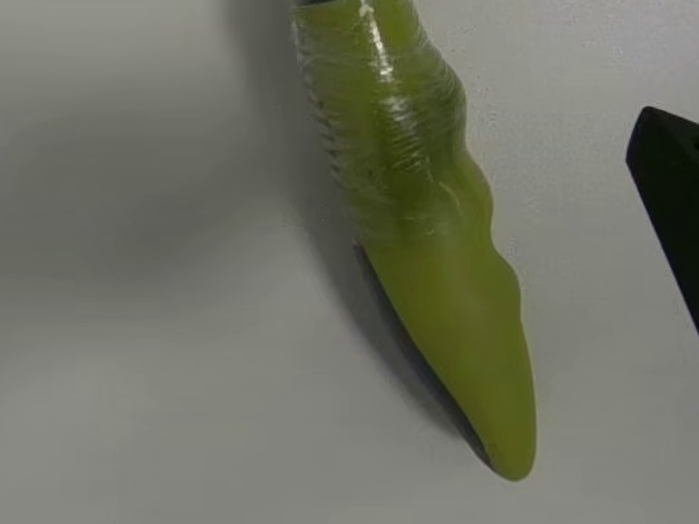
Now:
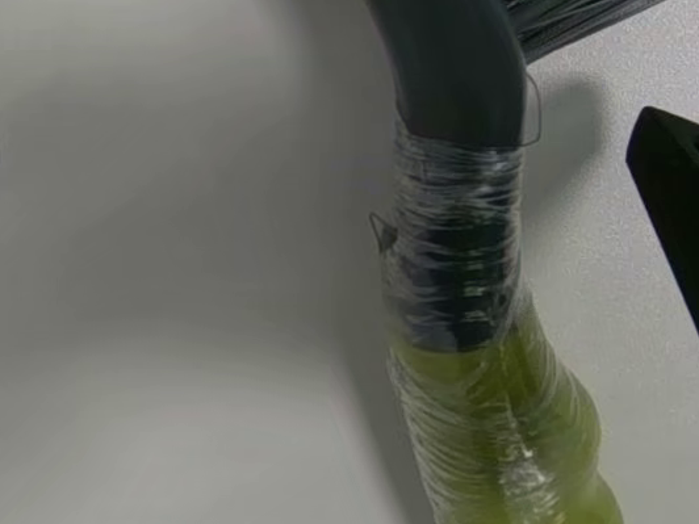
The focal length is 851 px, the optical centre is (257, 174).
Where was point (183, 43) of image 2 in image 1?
out of view
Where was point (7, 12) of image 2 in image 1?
out of view
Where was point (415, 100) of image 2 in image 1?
out of view
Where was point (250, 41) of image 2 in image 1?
out of view
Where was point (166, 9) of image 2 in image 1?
out of view
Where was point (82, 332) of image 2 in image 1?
[29, 78]
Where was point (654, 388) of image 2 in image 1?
[514, 106]
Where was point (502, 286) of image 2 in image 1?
out of view
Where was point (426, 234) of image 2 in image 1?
out of view
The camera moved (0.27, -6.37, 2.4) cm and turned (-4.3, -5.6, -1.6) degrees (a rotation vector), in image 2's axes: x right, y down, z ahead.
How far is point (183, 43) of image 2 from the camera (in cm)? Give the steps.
In image 1: out of view, so can't triangulate
Depth ≈ 13.7 cm
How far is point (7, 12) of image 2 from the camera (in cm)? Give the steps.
In image 1: out of view, so can't triangulate
Depth ≈ 13.8 cm
